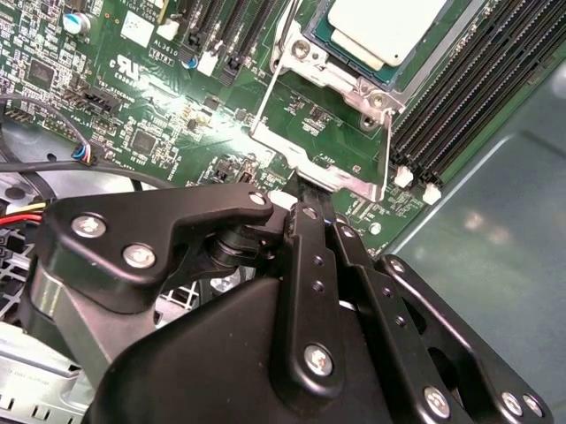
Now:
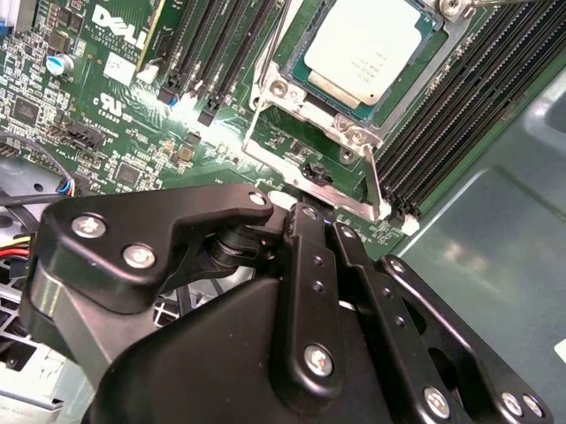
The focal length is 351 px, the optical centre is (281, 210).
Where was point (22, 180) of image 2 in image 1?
[35, 150]
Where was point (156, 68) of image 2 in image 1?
[176, 24]
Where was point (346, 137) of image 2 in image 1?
[367, 101]
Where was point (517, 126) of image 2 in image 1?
[545, 90]
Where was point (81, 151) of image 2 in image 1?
[97, 117]
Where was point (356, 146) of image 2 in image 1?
[378, 111]
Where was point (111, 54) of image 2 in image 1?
[129, 13]
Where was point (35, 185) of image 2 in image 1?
[48, 156]
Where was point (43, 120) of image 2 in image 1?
[58, 84]
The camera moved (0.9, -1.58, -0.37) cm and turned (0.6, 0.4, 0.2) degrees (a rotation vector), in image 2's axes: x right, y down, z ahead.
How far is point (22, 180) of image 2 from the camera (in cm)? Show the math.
Match in image 1: (35, 150)
Lens distortion: small
With the camera's turn undone = (35, 150) rotated by (-0.6, -0.4, -0.2) degrees = (32, 154)
Disparity in y = 154 - 180 = -26 px
Pixels from centre = 154 - 210 = -56 px
Depth = (focal length × move down - pixels from centre × move ahead) / disparity = (351 × (-1.58) - (-56) × (-0.37)) / (-26) = (-554.58 - 20.72) / (-26) = -575.3 / (-26) = 22.1 cm
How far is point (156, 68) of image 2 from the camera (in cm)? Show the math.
Match in image 1: (176, 24)
Lens distortion: small
With the camera's turn undone = (176, 24) rotated by (-0.6, -0.4, -0.2) degrees = (173, 29)
Disparity in y = 29 - 68 = -39 px
Pixels from centre = 29 - 210 = -181 px
Depth = (focal length × move down - pixels from centre × move ahead) / disparity = (351 × (-1.58) - (-181) × (-0.37)) / (-39) = (-554.58 - 66.97) / (-39) = -621.55 / (-39) = 15.9 cm
